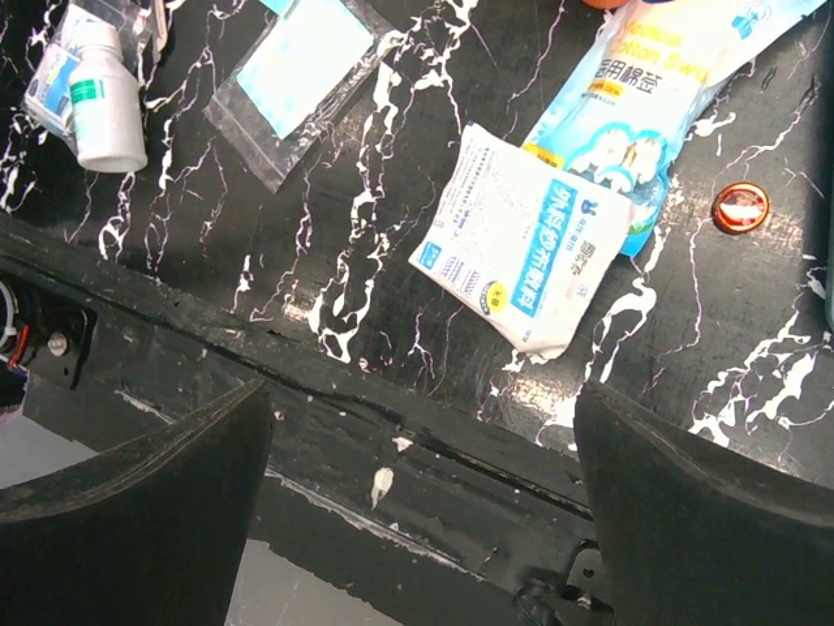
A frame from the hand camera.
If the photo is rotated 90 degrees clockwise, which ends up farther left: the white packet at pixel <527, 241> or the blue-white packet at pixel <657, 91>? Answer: the white packet
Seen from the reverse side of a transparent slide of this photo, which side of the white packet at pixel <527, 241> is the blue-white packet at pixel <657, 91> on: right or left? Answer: left
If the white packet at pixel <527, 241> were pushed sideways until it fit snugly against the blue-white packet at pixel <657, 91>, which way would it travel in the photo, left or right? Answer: right
